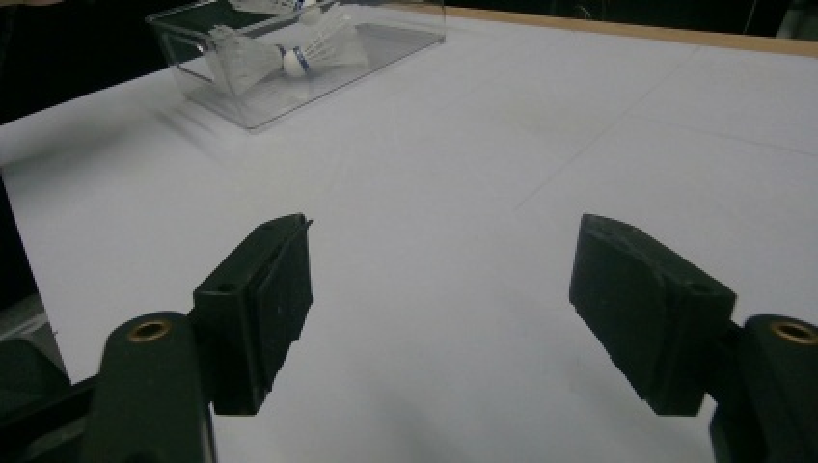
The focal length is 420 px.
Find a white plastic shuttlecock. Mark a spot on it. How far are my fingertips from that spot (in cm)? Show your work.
Where the fingertips would meet: pixel (441, 255), depth: about 11.2 cm
White plastic shuttlecock: pixel (251, 58), depth: about 31.8 cm
Ahead = object depth - fingertip depth = 31.8 - 11.2 = 20.6 cm
Right of the fingertips: about -12.8 cm
Down from the fingertips: about -13.8 cm
Total distance = sqrt(ahead^2 + right^2 + down^2) = sqrt(20.6^2 + (-12.8)^2 + (-13.8)^2) = 27.9 cm
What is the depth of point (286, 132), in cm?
33.8
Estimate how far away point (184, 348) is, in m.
0.063
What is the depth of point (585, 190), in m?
0.236
